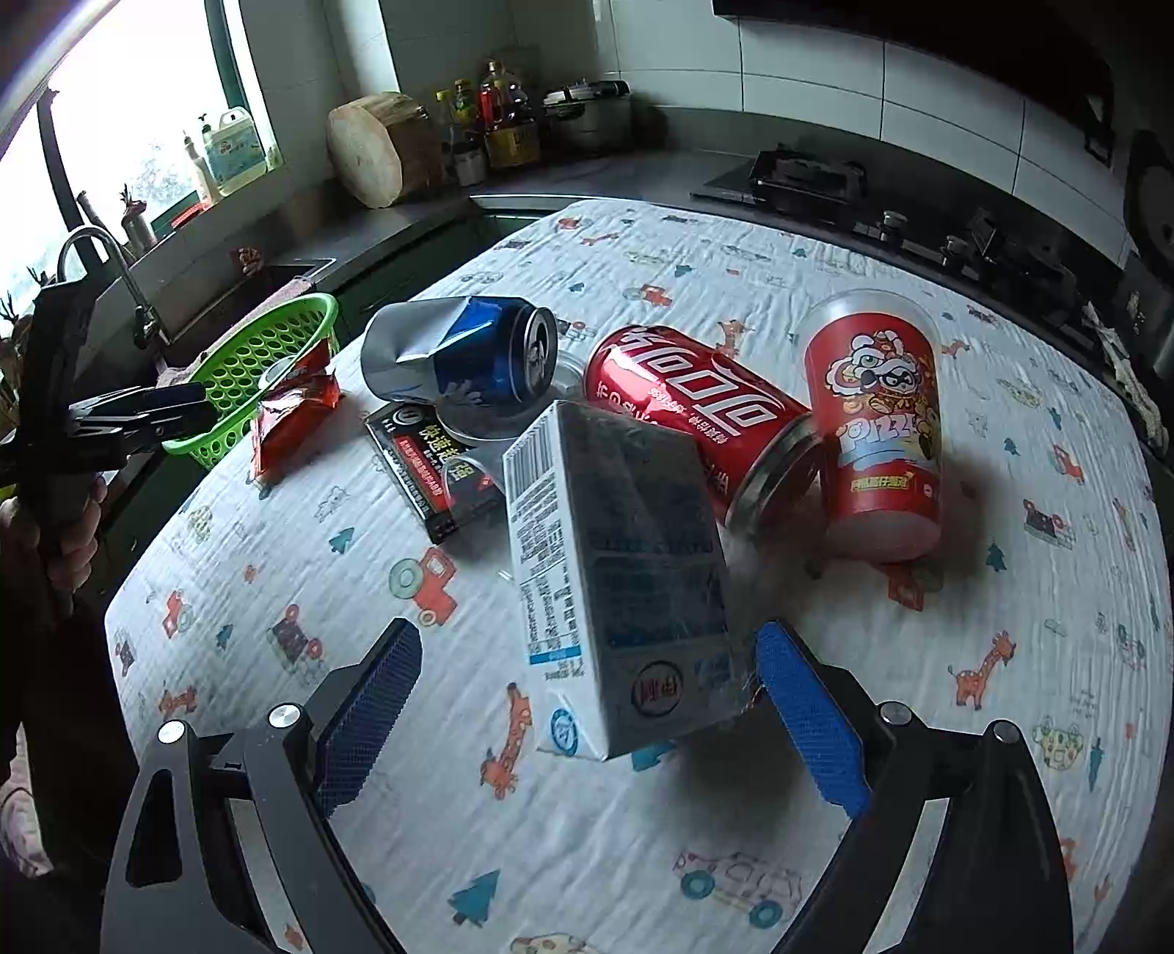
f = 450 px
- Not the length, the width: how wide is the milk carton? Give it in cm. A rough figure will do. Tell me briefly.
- Something like 7 centimetres.
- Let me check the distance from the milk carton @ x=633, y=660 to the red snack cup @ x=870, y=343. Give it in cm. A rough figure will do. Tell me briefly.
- About 18 centimetres, straight-line.
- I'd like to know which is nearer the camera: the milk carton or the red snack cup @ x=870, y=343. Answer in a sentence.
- The nearer one is the milk carton.
